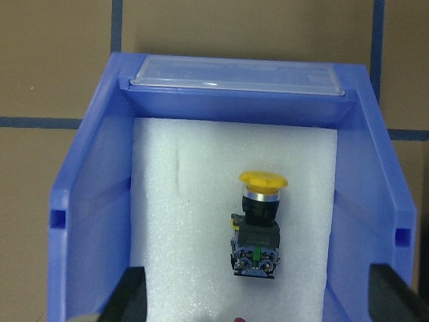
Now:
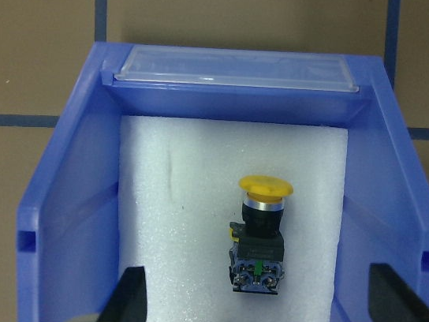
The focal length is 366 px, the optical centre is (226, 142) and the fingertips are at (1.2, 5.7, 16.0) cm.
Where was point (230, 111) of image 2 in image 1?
[232, 113]
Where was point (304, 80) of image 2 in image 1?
[298, 85]
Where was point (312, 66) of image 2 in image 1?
[305, 73]
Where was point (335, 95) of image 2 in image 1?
[324, 99]
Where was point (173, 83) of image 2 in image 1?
[182, 87]
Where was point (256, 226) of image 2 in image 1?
[255, 215]
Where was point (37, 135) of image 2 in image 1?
[57, 136]
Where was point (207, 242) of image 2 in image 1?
[211, 233]
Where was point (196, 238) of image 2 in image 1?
[201, 229]
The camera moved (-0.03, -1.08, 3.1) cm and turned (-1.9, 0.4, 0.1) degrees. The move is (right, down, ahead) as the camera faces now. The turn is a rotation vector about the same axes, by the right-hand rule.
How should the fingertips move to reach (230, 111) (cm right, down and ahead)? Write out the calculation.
Match in image 1: (232, 113)
Lens distortion: small
Corrected for the turn = (232, 113) rotated by (1.9, -0.4, -0.1) degrees = (229, 101)
Disparity in y = 101 - 111 = -10 px
Pixels from centre = 101 - 142 = -41 px
Depth = (focal length × move down - pixels from centre × move ahead) / disparity = (366 × (-1.08) - (-41) × 3.1) / (-10) = (-395.28 - (-127.1)) / (-10) = -268.18 / (-10) = 26.8 cm
Right of the camera = (x - centre x) × depth / focal length = (230 - 226) × 26.8 / 366 = 0.3 cm
Down from the camera = (y - centre y) × depth / focal length = (111 - 142) × 26.8 / 366 = -2.3 cm
Offset = (right, down, depth) - fingertips = (0.3, -2.3, 26.8) - (1.2, 5.7, 16.0) = (-0.9, -8.0, 10.8) cm
Is that point where the fingertips would close? no
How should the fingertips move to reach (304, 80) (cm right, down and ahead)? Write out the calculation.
Match in image 1: (298, 85)
Lens distortion: small
Corrected for the turn = (298, 85) rotated by (1.9, -0.4, -0.1) degrees = (296, 72)
Disparity in x = 296 - 304 = -8 px, too small to triangulate
Depth by eye ≈ 23.9 cm
Right of the camera = (x - centre x) × depth / focal length = (304 - 226) × 23.9 / 366 = 5.1 cm
Down from the camera = (y - centre y) × depth / focal length = (80 - 142) × 23.9 / 366 = -4.0 cm
Offset = (right, down, depth) - fingertips = (5.1, -4.0, 23.9) - (1.2, 5.7, 16.0) = (3.9, -9.7, 7.9) cm
Is that point where the fingertips would close? no
